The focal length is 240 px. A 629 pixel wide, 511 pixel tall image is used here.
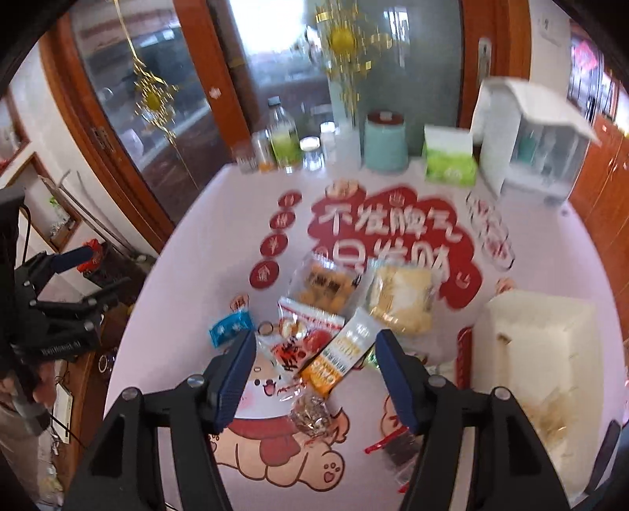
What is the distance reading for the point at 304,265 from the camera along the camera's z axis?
378mm

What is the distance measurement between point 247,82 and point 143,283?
1348 mm

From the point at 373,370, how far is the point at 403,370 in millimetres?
239

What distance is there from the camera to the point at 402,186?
49.9cm

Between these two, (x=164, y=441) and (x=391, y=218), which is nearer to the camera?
(x=164, y=441)

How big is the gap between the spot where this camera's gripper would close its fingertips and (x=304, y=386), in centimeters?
18.6

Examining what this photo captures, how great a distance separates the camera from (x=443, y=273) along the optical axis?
362 millimetres

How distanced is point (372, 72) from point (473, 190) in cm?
37.8

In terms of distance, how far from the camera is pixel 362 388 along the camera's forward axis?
28.7 centimetres

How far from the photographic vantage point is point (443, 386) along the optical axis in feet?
0.231

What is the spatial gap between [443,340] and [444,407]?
285mm

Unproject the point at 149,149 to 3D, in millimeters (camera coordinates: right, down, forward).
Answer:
(-992, -723, 1045)

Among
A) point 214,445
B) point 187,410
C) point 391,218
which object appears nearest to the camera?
point 187,410

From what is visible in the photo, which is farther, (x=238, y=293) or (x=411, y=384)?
(x=238, y=293)

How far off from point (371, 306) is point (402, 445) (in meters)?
0.193

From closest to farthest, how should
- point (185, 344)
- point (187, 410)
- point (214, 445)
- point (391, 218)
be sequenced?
point (187, 410) → point (214, 445) → point (185, 344) → point (391, 218)

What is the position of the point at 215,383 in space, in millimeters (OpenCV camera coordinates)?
(-37, 42, 77)

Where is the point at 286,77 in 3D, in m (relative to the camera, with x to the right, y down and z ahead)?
(-0.073, -0.493, 0.464)

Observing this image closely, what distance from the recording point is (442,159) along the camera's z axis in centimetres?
44.8

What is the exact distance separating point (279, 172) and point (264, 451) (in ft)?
2.041

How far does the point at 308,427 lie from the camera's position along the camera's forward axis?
25.0 centimetres

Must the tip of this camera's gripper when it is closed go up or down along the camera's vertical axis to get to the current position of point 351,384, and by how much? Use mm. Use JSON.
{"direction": "down", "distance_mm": 115}

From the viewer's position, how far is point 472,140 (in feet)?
1.399

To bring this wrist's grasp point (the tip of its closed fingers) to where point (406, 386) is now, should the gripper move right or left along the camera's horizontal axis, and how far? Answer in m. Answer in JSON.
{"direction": "right", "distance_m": 0.032}

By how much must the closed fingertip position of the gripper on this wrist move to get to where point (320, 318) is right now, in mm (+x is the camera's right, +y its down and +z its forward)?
(6, 27, 181)

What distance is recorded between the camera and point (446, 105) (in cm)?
44.5

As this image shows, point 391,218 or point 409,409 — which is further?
point 391,218
